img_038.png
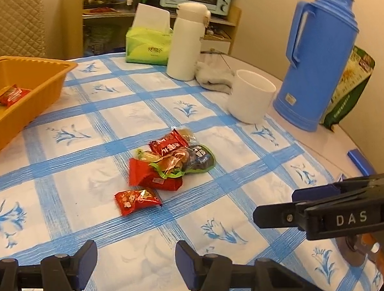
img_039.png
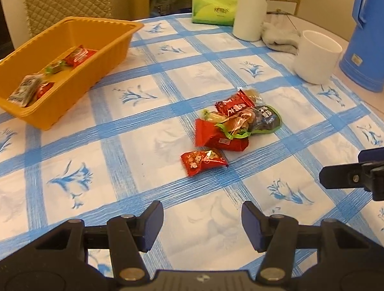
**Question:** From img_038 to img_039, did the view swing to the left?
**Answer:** yes

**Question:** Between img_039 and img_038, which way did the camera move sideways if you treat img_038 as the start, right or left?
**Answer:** left

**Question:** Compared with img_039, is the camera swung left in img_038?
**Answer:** no

